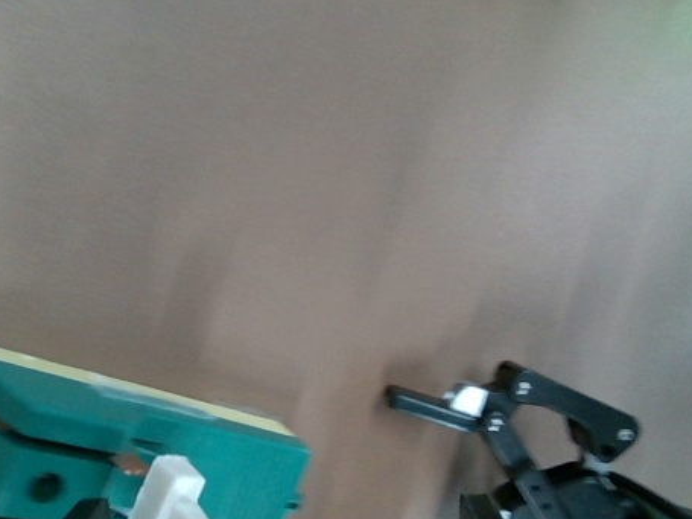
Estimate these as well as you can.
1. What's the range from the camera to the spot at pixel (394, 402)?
About 25.8 centimetres
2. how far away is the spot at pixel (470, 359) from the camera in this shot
About 29.3 centimetres
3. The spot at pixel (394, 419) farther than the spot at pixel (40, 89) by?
About 9.1 centimetres
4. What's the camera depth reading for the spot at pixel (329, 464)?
About 25.4 centimetres
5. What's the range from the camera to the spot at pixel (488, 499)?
About 14.0 centimetres
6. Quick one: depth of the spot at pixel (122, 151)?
About 19.5 centimetres
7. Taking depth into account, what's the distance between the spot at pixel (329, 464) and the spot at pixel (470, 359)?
About 8.9 centimetres
